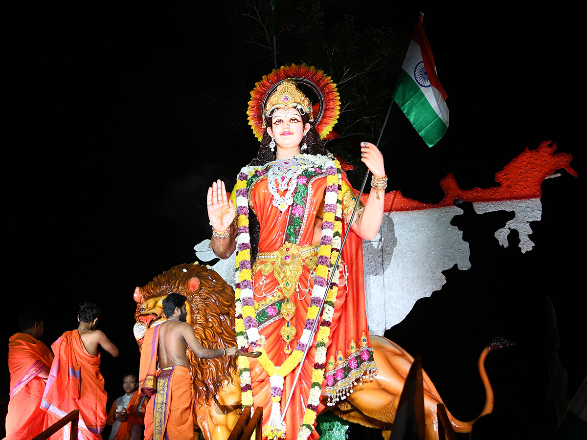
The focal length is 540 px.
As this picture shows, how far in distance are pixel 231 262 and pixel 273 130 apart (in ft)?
5.84

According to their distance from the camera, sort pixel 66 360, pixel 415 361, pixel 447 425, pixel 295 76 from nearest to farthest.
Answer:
1. pixel 415 361
2. pixel 447 425
3. pixel 295 76
4. pixel 66 360

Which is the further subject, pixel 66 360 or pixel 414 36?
pixel 66 360

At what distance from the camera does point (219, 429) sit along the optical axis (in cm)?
362

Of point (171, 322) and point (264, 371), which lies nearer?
point (264, 371)

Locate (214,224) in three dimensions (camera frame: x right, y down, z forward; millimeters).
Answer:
(-485, 26, 3324)

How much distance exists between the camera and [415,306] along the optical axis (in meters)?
4.55

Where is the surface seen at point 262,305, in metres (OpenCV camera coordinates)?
(-0.18, 0.50, 3.17)

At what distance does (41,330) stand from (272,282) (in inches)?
110

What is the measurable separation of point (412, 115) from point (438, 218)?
1166 millimetres

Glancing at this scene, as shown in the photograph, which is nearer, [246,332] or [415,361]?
[415,361]

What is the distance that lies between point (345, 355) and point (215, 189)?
128 cm

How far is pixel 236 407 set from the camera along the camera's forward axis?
3.69 metres

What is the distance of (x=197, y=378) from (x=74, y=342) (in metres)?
1.25

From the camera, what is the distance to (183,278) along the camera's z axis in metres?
4.08

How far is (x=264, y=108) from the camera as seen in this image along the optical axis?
3.59m

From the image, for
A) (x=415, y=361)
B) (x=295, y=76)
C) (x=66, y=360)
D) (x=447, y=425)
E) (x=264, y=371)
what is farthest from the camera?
(x=66, y=360)

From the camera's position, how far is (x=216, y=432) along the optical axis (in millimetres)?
3617

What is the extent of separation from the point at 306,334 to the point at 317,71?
1769 mm

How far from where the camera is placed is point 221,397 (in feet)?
12.3

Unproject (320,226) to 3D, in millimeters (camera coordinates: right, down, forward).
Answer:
(167, 38, 3391)

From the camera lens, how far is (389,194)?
177 inches

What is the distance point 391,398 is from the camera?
3.41 metres
